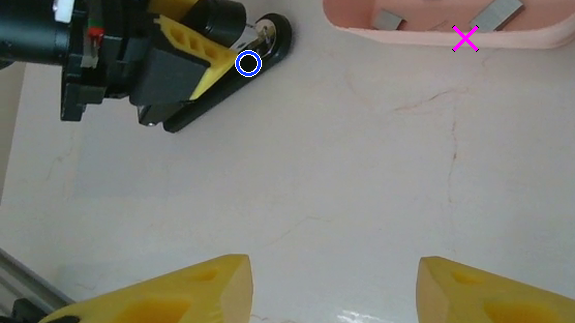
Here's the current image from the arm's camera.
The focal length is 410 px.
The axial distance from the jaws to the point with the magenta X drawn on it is 11.6 centimetres.
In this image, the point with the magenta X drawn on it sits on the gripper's right.
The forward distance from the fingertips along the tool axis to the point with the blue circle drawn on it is 21.4 centimetres.
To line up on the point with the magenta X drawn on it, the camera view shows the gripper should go up.
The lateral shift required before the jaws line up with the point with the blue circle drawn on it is 6.1 centimetres left.
